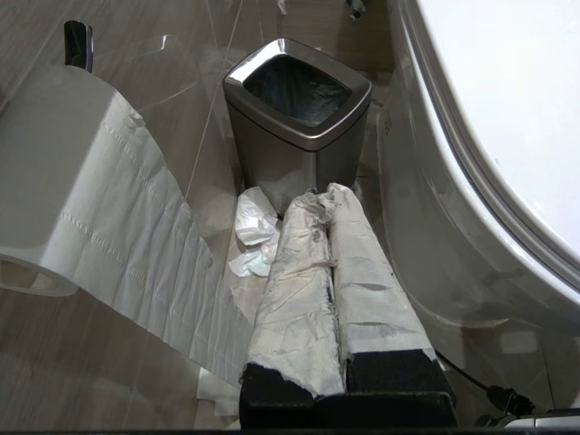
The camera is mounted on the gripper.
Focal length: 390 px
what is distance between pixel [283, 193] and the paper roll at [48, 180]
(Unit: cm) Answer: The distance is about 62.0 cm.
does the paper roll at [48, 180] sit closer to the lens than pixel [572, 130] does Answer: yes
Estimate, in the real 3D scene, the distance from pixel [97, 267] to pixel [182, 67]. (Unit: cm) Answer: About 41.1 cm.
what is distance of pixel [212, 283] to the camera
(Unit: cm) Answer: Roughly 39.2 cm from the viewpoint.
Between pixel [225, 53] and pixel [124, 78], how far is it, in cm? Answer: Estimated: 39.8 cm.
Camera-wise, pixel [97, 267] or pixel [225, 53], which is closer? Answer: The nearer one is pixel [97, 267].
